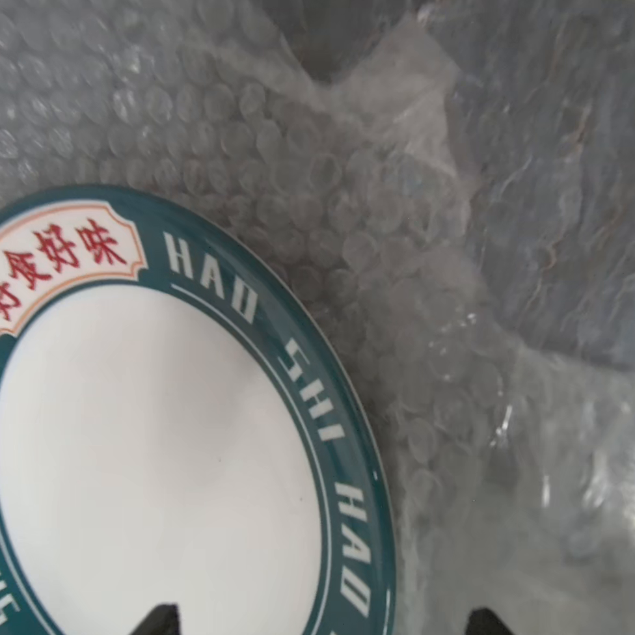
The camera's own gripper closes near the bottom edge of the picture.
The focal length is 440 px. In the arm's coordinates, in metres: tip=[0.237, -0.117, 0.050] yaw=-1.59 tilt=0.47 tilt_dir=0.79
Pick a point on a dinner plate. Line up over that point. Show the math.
Dinner plate: pixel (145, 460)
Where the gripper would land: (374, 556)
Offset right in the image ≈ -0.090 m
Offset up in the image ≈ 0.011 m
Image right, in the arm's axes = (cos(yaw), sin(yaw)) = (cos(-1.59), sin(-1.59)) = (-0.019, -1.000)
Image up, in the arm's axes = (-sin(yaw), cos(yaw)) = (1.000, -0.019)
Move = offset right · image right + offset up · image up = -0.090 · (-0.019, -1.000) + 0.011 · (1.000, -0.019) = (0.013, 0.090) m
Goal = tip + move = (0.237, -0.117) + (0.013, 0.090) = (0.250, -0.027) m
Distance to move = √(0.013² + 0.090²) = 0.091 m
Lined up before the move (within 0.02 m)? 0.091 ≥ 0.02, so no
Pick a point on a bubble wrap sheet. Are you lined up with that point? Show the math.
Bubble wrap sheet: pixel (149, 88)
Where the gripper would land: (374, 556)
Offset right in the image ≈ -0.078 m
Offset up in the image ≈ 0.128 m
Image right, in the arm's axes = (cos(yaw), sin(yaw)) = (cos(-1.59), sin(-1.59)) = (-0.019, -1.000)
Image up, in the arm's axes = (-sin(yaw), cos(yaw)) = (1.000, -0.019)
Move = offset right · image right + offset up · image up = -0.078 · (-0.019, -1.000) + 0.128 · (1.000, -0.019) = (0.129, 0.076) m
Goal = tip + move = (0.237, -0.117) + (0.129, 0.076) = (0.366, -0.041) m
Distance to move = √(0.129² + 0.076²) = 0.150 m
Lined up (within 0.02 m)? 0.150 ≥ 0.02, so no
